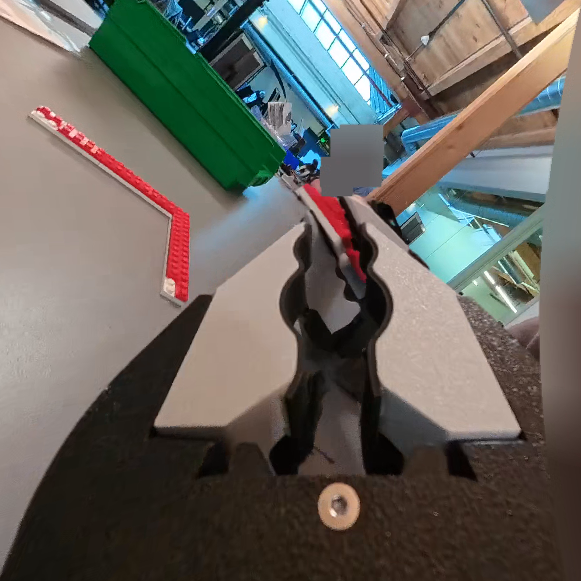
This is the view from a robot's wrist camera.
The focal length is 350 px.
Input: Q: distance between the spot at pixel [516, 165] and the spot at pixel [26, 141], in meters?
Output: 4.884
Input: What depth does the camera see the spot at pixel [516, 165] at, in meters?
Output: 3.856
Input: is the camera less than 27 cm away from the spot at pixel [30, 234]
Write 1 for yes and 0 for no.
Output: 1
